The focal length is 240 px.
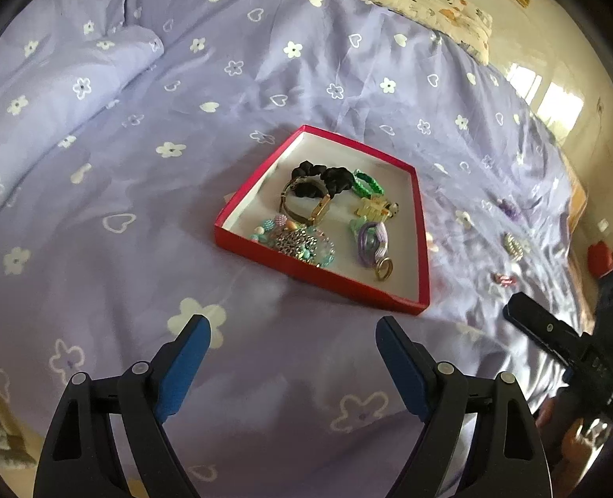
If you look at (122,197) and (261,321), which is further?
(122,197)

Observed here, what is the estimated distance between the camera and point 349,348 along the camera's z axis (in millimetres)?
165

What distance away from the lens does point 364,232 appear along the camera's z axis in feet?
0.831

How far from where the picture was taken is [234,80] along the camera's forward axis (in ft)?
1.384

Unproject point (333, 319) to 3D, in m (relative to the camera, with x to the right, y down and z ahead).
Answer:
(0.022, 0.056, 0.188)

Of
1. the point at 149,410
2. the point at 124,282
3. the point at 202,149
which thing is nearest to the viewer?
the point at 149,410

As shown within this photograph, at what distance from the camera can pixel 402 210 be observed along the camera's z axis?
1.095ft

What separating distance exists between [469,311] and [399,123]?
460 mm

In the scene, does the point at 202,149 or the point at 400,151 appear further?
the point at 400,151

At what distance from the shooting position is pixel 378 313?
19.5 centimetres

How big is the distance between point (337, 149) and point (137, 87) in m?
0.481

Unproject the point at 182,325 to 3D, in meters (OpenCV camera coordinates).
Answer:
(-0.089, 0.055, 0.152)

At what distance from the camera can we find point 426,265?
0.779 feet

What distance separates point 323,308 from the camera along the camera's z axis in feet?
0.659

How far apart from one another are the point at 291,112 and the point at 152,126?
0.264 meters

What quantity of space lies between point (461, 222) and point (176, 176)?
0.444m

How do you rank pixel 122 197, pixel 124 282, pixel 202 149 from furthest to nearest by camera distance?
pixel 202 149, pixel 122 197, pixel 124 282

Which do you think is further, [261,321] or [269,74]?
[269,74]

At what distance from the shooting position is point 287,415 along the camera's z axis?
0.428ft

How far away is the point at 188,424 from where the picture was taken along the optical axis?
110 mm

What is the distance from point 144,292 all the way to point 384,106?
60.1 centimetres

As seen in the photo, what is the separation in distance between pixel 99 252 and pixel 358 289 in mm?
240

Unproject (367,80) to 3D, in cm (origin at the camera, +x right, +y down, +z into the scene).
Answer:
(15.0, -39.7, 46.0)
